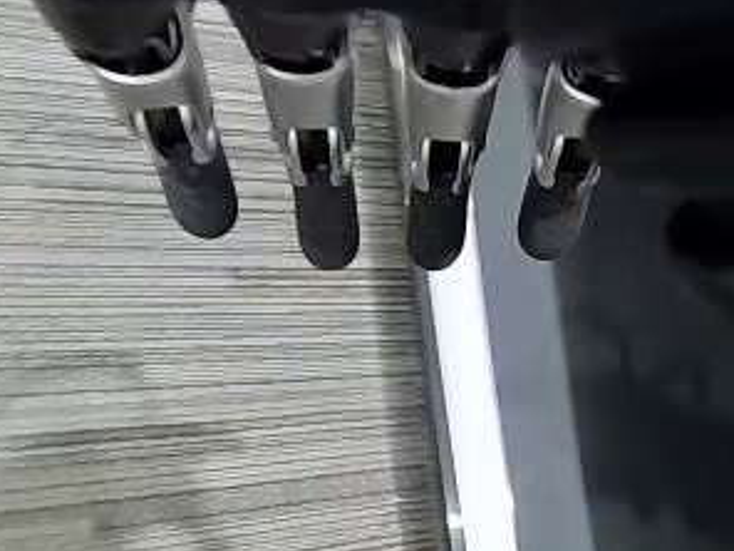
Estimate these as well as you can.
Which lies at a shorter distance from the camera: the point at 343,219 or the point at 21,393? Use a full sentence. Weighing the point at 343,219 against the point at 21,393 for camera distance, the nearer is the point at 343,219.
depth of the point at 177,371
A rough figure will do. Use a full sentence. From the lens, the point at 177,371 is about 572 millimeters away.
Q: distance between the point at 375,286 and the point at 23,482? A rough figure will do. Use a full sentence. The segment joining the point at 375,286 and the point at 23,482 has a length of 288 millimeters.
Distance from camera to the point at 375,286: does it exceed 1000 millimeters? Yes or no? no
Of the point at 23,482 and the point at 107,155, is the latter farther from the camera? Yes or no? yes
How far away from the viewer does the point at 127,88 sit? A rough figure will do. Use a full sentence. The point at 127,88 appears at a camera distance of 135 millimeters.
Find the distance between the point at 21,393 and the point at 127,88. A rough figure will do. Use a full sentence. Going straight from the point at 21,393 to the point at 127,88 covers 465 millimeters.
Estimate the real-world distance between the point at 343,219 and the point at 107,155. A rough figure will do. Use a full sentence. In the real scene, the point at 343,219 and the point at 107,155 are separated by 460 millimeters, point to point.
